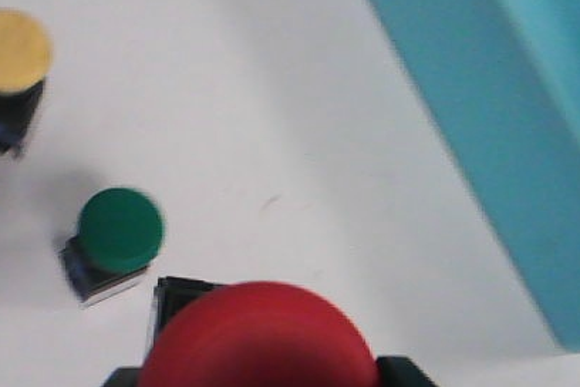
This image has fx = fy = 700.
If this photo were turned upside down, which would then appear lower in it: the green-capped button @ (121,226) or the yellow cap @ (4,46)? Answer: The yellow cap.
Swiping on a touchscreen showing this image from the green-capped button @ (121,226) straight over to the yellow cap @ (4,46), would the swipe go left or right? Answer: Left.
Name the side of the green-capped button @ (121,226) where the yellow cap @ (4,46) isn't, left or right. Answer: Right.
